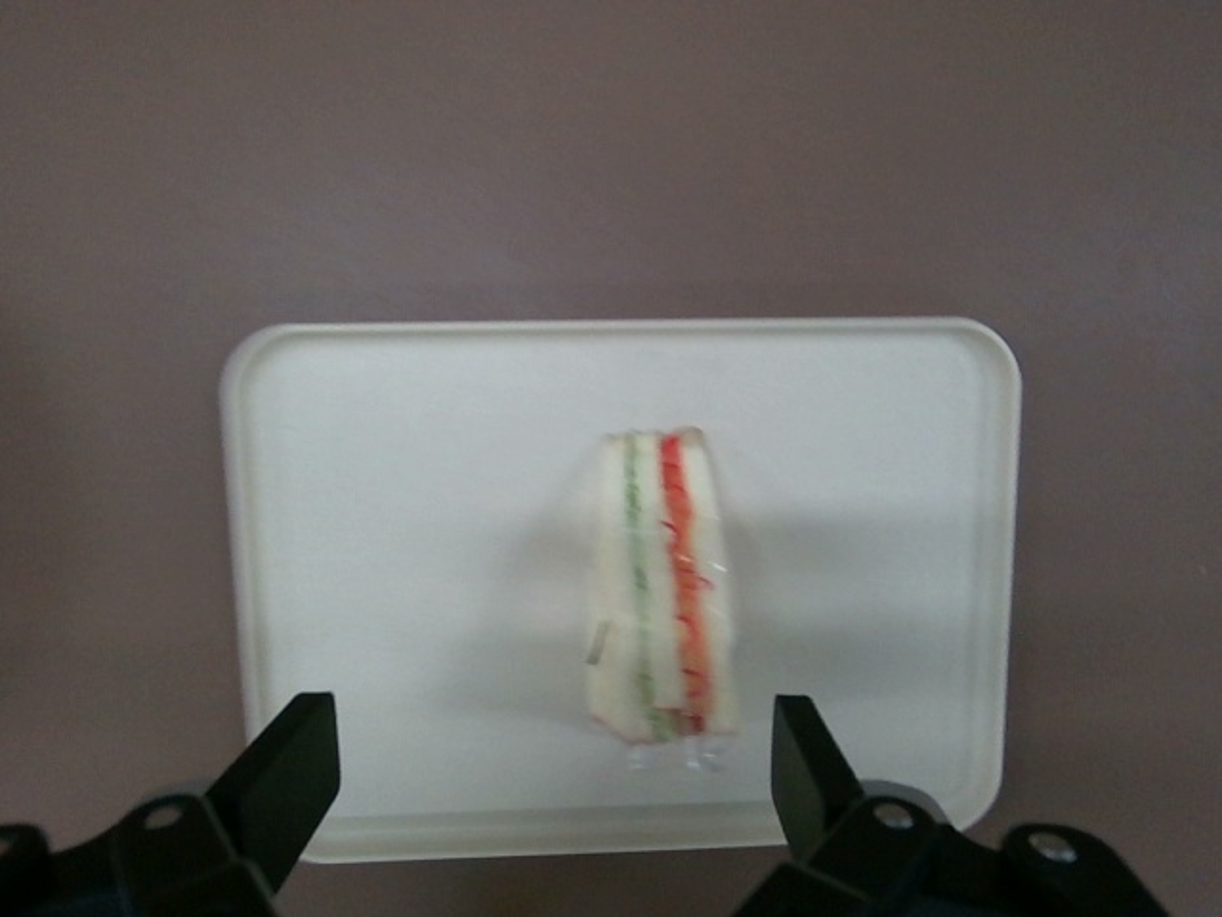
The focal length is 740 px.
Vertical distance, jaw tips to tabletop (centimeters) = 20.4
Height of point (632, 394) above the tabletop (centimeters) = 0.0
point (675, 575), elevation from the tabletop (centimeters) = 5.8
